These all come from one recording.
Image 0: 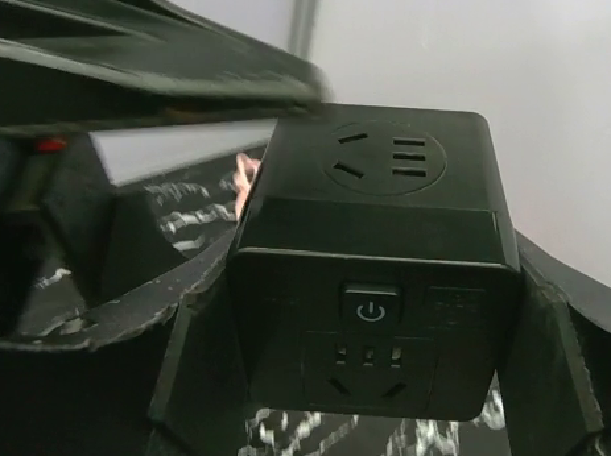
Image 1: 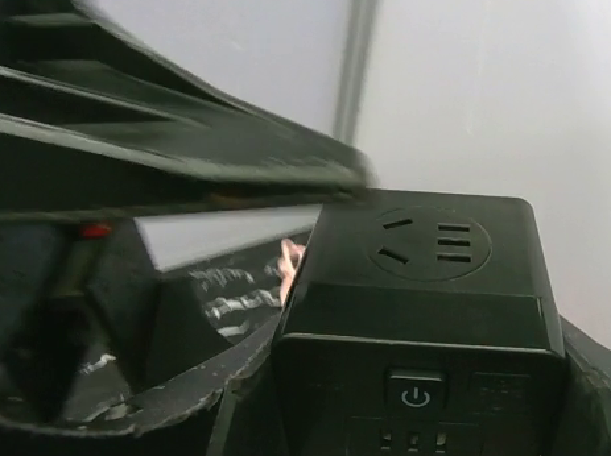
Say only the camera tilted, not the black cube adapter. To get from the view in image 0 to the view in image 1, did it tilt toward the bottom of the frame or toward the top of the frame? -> Toward the top of the frame
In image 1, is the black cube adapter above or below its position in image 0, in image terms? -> Below
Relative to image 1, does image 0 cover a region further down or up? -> Down
